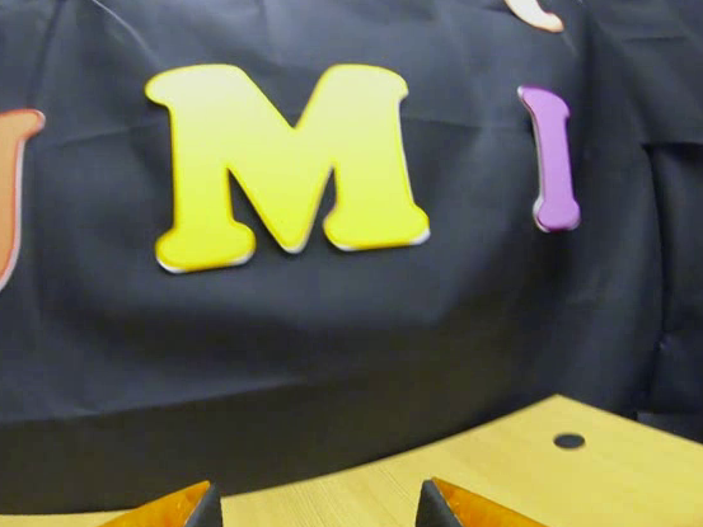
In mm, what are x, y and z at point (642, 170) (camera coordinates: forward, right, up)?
(862, 770, 319)

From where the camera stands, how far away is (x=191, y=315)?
0.425 metres

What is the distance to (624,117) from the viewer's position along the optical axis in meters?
0.830

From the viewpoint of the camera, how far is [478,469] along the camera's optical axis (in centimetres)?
48.5

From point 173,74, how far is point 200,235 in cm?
24.3

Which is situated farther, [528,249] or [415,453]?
[528,249]

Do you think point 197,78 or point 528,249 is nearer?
point 197,78

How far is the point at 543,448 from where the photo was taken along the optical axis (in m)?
0.514

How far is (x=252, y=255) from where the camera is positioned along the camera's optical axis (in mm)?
460

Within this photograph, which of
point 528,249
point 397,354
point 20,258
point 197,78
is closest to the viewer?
point 20,258

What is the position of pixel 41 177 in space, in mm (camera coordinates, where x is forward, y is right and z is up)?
(360, -347, 132)

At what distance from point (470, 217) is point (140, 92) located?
49.2cm

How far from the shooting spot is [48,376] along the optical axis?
35.2 centimetres

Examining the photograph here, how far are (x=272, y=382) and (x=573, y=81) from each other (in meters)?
0.917

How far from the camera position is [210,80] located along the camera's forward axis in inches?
17.49

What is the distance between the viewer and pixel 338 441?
0.506 m

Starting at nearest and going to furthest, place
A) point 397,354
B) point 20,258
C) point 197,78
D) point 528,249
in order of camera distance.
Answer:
point 20,258, point 197,78, point 397,354, point 528,249

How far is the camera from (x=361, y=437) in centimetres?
52.2

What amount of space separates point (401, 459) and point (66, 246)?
556mm

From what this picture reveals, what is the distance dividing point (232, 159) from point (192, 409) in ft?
1.111

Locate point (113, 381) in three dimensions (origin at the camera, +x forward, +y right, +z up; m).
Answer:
(0.385, -0.269, -0.143)

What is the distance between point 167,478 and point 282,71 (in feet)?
2.037

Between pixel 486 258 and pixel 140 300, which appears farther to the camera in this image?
pixel 486 258
